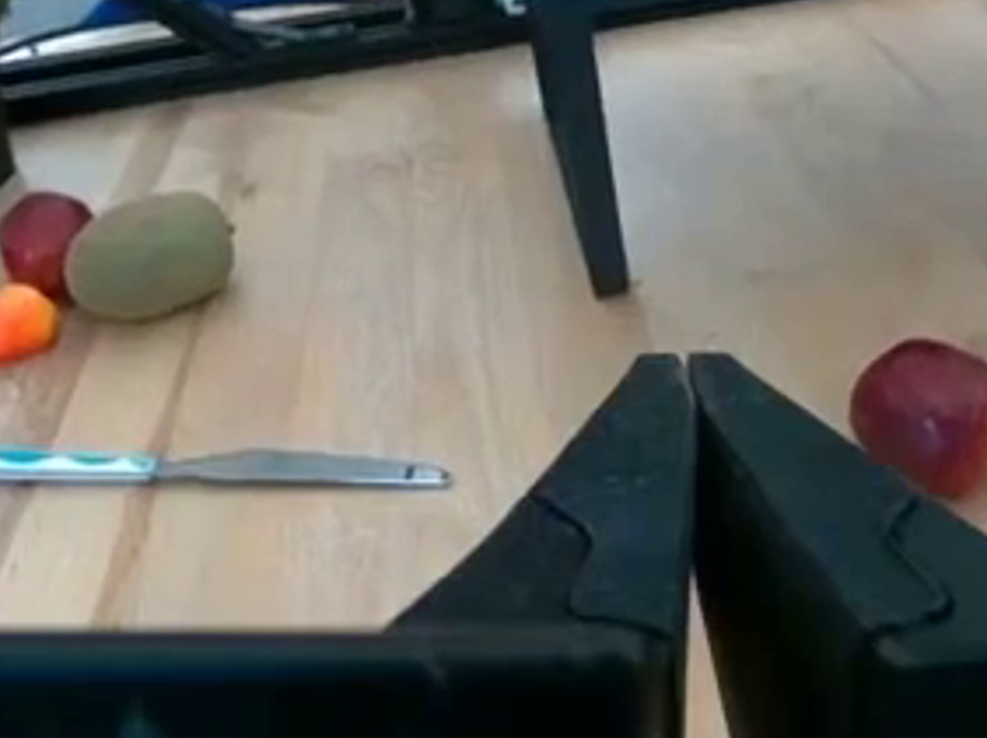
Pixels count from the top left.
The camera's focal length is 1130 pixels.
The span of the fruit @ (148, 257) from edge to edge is 48 mm.
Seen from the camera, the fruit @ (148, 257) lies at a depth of 486 mm.
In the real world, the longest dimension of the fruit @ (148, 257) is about 68 mm.
